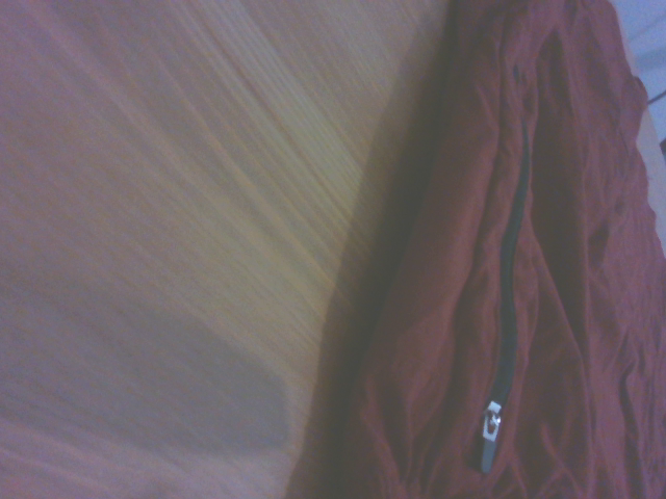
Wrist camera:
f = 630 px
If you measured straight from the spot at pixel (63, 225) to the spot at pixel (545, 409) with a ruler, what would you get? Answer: approx. 216 mm
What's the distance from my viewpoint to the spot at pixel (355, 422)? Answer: approx. 168 mm
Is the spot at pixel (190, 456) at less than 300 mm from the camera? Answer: yes
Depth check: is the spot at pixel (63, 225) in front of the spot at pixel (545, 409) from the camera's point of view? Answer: yes
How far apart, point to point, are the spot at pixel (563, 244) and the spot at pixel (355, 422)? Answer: approx. 195 mm
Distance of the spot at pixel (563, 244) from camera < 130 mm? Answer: no
